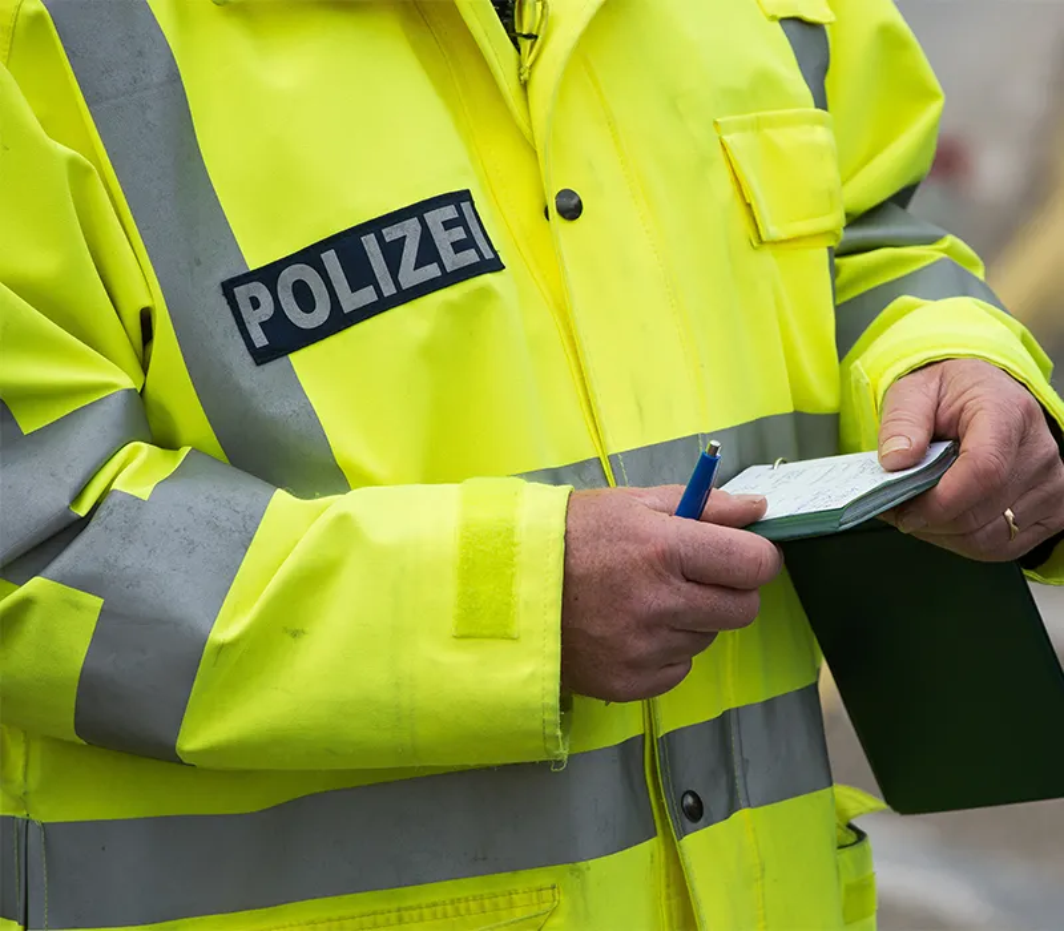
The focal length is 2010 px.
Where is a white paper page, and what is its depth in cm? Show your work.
Pixel: (819, 482)
Edge pixels: (724, 490), (947, 444)
Apparent size = sqrt((947 - 724)**2 + (490 - 444)**2) = 228 px
True size ~ 10.8 cm
Distance = focal length * true size / apparent size = 2010 * 10.8 / 228 = 95.2 cm
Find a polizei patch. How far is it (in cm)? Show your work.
Pixel: (361, 275)
Edge pixels: (238, 323), (483, 225)
Apparent size = sqrt((483 - 238)**2 + (323 - 225)**2) = 264 px
True size ~ 12.3 cm
Distance = focal length * true size / apparent size = 2010 * 12.3 / 264 = 93.6 cm
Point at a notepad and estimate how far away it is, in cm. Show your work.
Pixel: (835, 491)
Edge pixels: (726, 491), (955, 459)
Apparent size = sqrt((955 - 726)**2 + (491 - 459)**2) = 231 px
True size ~ 10.7 cm
Distance = focal length * true size / apparent size = 2010 * 10.7 / 231 = 93.1 cm
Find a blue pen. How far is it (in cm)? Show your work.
Pixel: (700, 483)
Edge pixels: (686, 516), (716, 440)
Apparent size = sqrt((716 - 686)**2 + (516 - 440)**2) = 82 px
True size ~ 3.7 cm
Distance = focal length * true size / apparent size = 2010 * 3.7 / 82 = 90.7 cm
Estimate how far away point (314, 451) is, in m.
0.94
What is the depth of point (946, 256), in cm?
118.9
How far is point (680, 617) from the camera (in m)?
0.90
